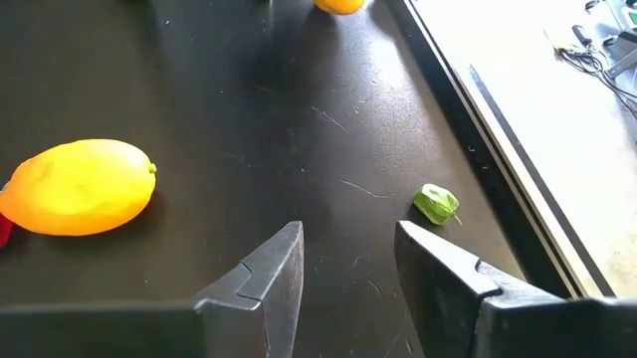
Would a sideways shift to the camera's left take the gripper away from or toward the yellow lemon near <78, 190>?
toward
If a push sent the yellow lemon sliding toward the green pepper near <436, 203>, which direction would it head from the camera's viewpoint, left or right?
right
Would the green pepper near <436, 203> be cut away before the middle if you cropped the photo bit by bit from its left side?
no
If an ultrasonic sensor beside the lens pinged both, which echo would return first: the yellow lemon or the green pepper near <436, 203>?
the yellow lemon
